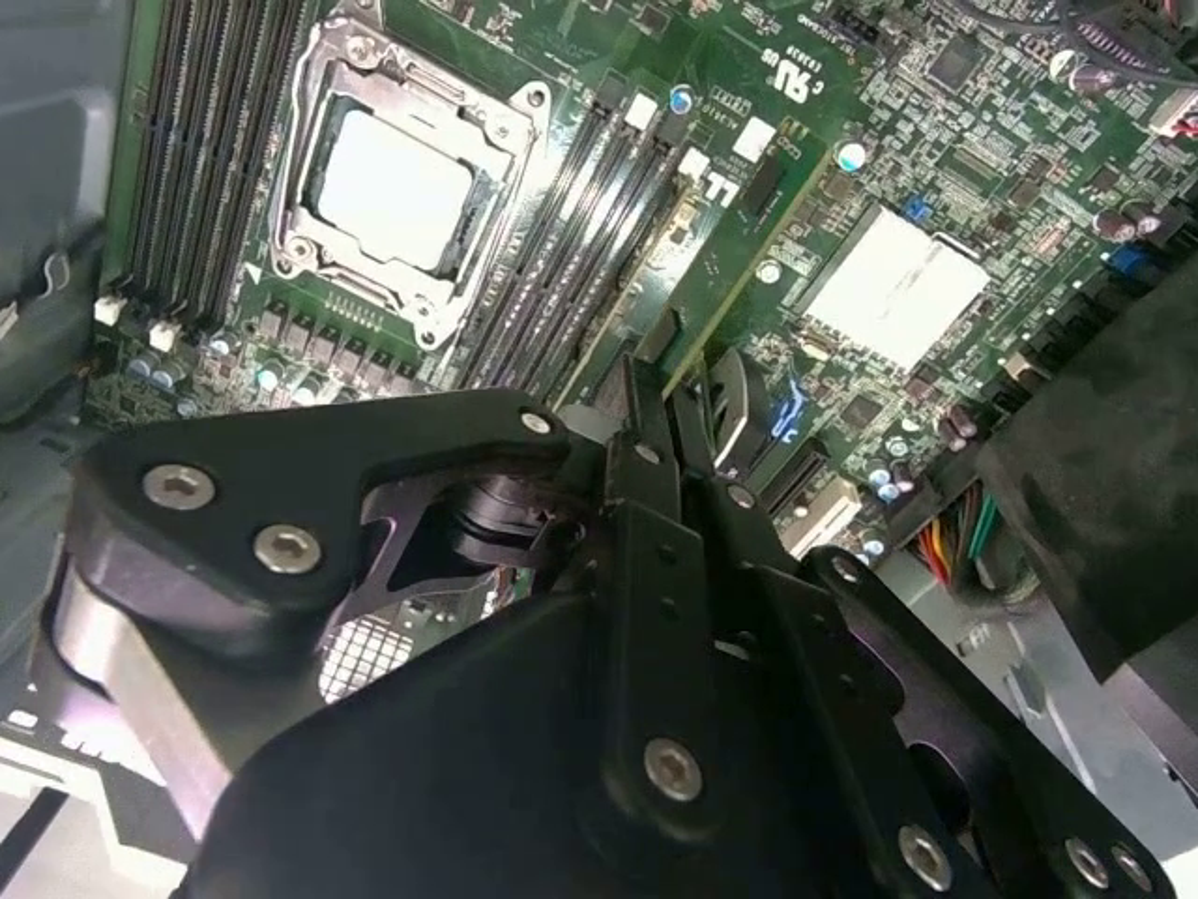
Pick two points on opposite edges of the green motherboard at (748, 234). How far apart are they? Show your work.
True span ≈ 33.1 cm
Edge pixels: (115, 175), (1101, 268)
Span in pixels = √((1101 − 115)² + (268 − 175)²) = 990 px
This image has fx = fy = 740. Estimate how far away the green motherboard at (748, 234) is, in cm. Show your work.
Distance from the camera = focal length × true span / span in pixels = 740 × 33.1 / 990 = 24.7 cm
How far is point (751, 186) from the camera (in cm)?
23.2
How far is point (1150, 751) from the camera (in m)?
0.185
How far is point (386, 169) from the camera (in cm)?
23.5
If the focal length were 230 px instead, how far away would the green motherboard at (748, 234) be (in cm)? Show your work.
Distance from the camera = focal length × true span / span in pixels = 230 × 33.1 / 990 = 7.7 cm
